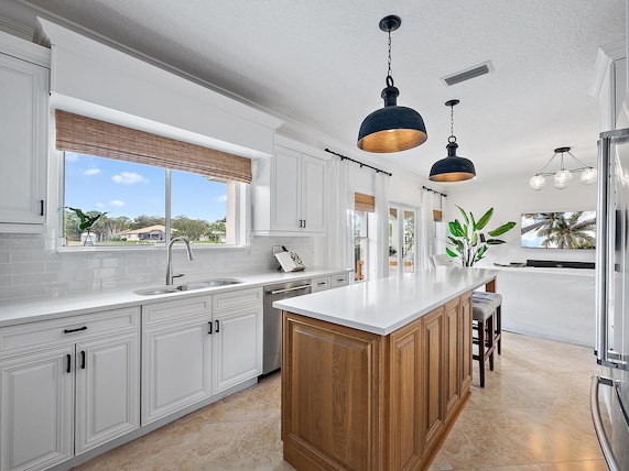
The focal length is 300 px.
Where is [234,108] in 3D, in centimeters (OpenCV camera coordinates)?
(-69, -109, 260)

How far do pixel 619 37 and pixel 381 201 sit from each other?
316 cm

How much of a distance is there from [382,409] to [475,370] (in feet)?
7.34

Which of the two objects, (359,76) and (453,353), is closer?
(453,353)

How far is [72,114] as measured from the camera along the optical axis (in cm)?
200

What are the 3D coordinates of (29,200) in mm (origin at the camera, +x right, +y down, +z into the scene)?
(-1585, -193, 1720)

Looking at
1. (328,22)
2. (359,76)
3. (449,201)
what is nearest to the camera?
(328,22)

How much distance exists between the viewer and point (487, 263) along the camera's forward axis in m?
7.13

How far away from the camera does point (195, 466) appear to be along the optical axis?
177 cm

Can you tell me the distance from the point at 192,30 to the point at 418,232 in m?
5.56

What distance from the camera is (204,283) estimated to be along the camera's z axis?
110 inches

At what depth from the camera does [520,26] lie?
191 cm

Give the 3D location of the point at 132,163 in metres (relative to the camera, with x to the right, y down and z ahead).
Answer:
(-1.44, -0.57, 2.43)

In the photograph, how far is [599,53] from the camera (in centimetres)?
203

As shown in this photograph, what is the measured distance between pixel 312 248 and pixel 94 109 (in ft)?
8.62

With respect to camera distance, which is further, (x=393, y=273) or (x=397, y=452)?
(x=393, y=273)

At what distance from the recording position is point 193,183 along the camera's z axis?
9.35 ft

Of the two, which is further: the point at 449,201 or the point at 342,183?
the point at 449,201

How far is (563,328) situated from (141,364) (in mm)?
4587

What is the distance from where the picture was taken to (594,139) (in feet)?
13.3

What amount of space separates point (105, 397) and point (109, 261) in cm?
95

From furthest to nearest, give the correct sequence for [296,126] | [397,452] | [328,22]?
[296,126] > [328,22] > [397,452]

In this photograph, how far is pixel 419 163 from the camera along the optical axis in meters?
5.29
